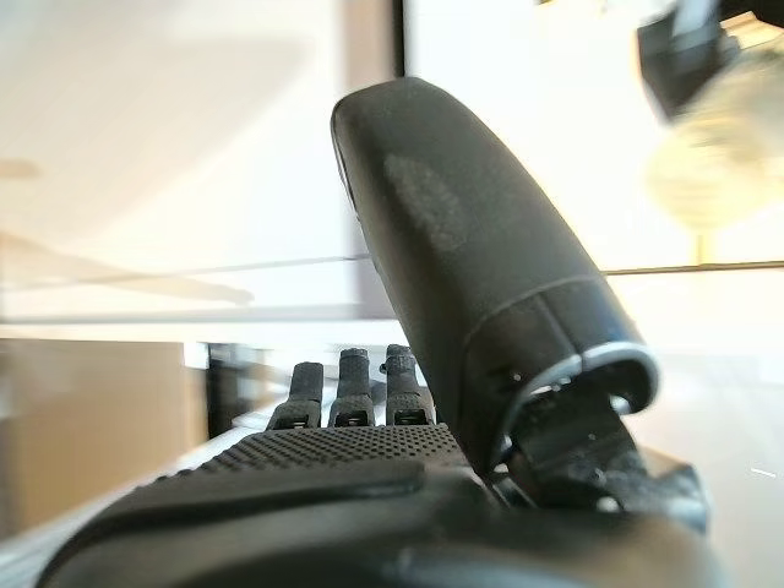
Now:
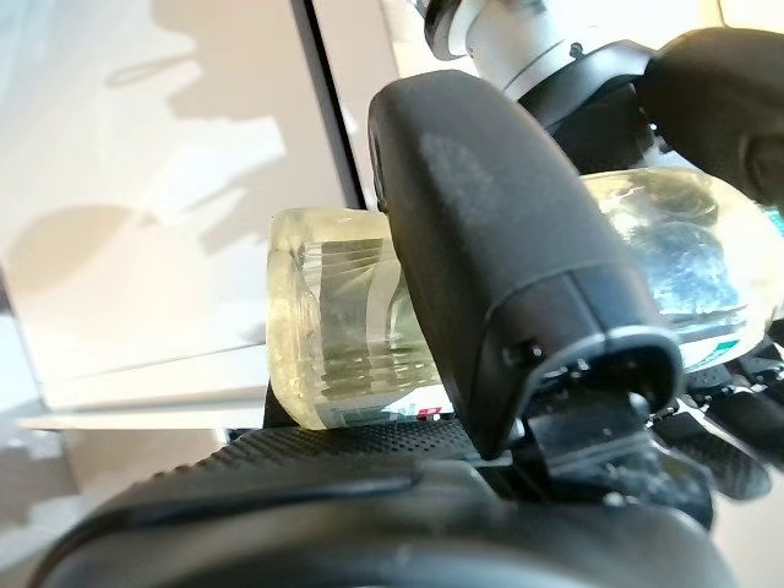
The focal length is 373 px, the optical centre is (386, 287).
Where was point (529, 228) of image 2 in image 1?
moved
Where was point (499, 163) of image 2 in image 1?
moved
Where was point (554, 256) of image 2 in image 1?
moved
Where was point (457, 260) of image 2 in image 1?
on the gripper
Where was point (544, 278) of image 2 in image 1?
moved
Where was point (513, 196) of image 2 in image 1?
moved
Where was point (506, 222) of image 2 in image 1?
moved
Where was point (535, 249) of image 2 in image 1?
moved
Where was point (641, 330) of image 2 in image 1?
on the gripper
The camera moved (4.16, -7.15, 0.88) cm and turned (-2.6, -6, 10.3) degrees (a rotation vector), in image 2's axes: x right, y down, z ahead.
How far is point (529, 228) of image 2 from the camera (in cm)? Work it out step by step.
In image 1: it moved, so can't triangulate
Depth ≈ 5.6 cm
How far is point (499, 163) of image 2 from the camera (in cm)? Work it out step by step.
In image 1: it moved, so can't triangulate
Depth ≈ 6.2 cm
